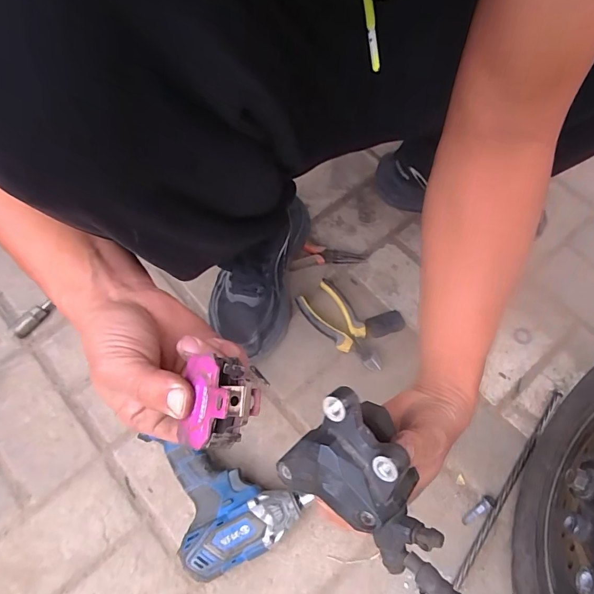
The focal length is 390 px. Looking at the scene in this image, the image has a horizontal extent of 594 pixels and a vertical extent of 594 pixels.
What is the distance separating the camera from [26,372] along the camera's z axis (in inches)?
22.18

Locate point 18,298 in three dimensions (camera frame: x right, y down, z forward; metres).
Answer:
(-0.387, 0.011, 0.620)

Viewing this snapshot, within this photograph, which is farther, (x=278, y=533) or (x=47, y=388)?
(x=47, y=388)

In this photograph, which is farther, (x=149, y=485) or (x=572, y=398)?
(x=149, y=485)

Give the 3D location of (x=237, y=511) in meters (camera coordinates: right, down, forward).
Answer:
(-0.061, 0.230, 0.399)

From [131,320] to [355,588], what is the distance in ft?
1.235

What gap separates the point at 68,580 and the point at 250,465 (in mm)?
226

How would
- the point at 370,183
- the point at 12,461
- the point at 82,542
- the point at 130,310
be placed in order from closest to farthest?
the point at 130,310, the point at 82,542, the point at 12,461, the point at 370,183

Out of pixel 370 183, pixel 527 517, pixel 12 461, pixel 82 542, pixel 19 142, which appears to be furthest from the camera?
pixel 370 183

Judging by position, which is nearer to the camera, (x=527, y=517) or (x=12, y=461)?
(x=527, y=517)

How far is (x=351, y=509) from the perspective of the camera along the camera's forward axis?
21.2 cm

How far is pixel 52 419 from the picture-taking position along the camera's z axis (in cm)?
52.5

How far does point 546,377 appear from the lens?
48.4 centimetres

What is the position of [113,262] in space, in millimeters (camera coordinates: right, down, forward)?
(-123, -20, 297)

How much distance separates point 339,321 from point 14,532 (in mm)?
464

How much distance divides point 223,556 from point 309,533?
102 mm

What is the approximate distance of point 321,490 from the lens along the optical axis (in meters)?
0.221

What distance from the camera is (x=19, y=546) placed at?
1.486 ft

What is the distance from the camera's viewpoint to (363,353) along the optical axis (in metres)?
0.516

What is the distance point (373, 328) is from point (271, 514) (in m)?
0.277

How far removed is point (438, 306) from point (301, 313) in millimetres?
280

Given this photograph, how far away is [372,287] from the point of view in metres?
0.583

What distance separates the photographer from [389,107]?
44.2 cm
